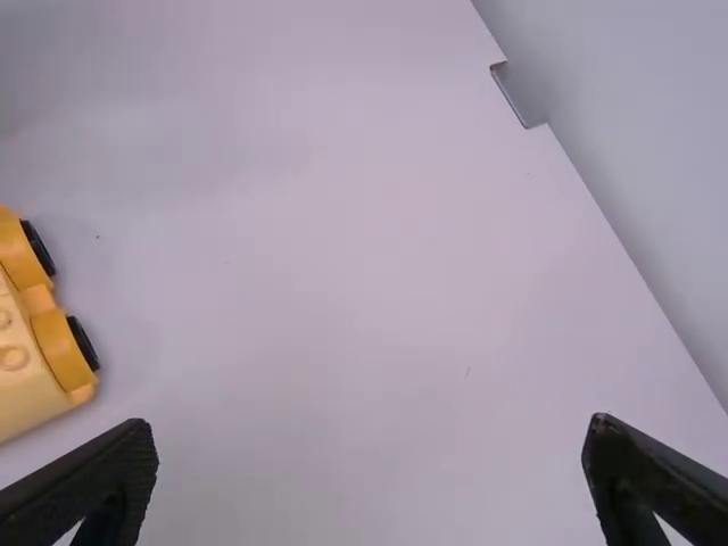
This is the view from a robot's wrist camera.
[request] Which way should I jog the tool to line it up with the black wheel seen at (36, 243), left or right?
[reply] left
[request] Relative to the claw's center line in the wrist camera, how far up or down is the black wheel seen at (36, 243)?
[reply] 0.1 in up
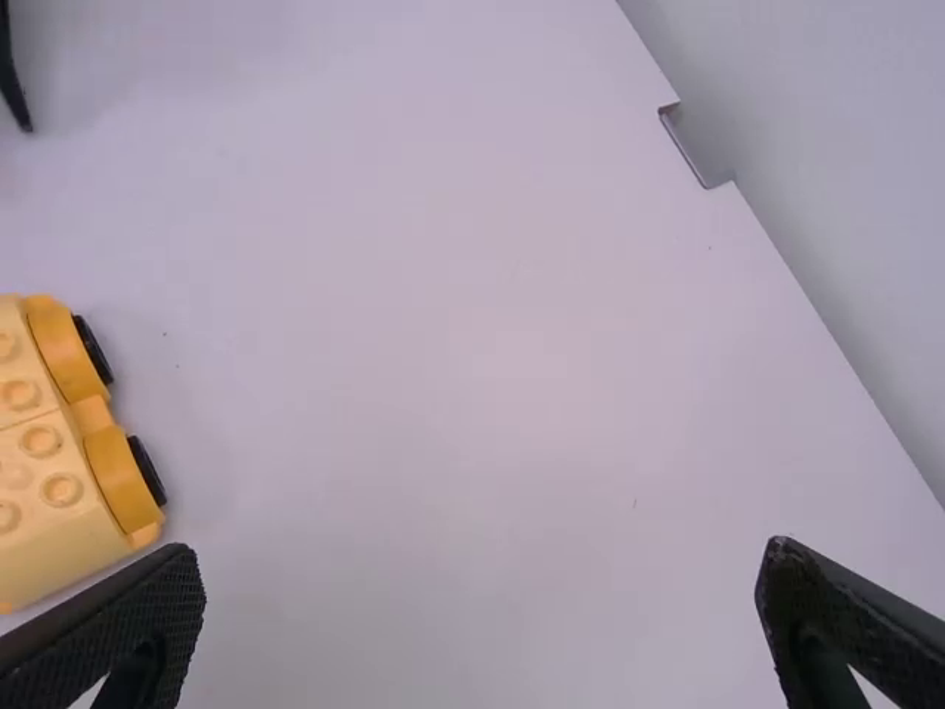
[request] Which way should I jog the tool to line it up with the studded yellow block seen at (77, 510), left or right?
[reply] left
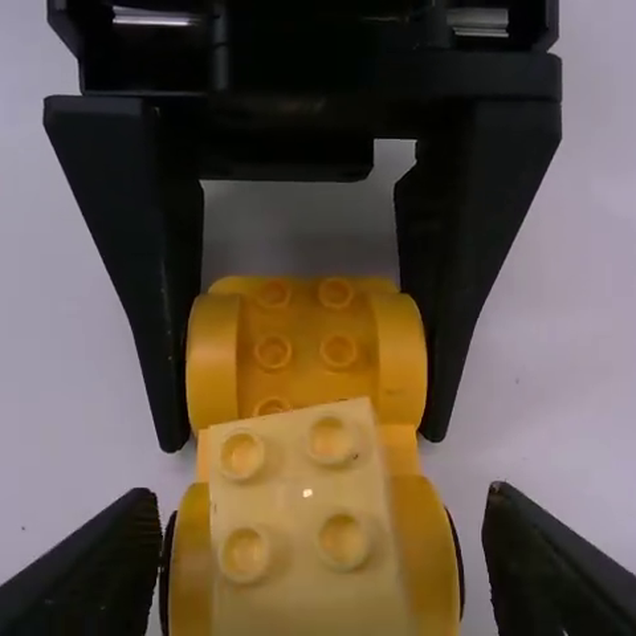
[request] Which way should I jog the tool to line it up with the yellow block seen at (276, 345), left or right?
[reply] left
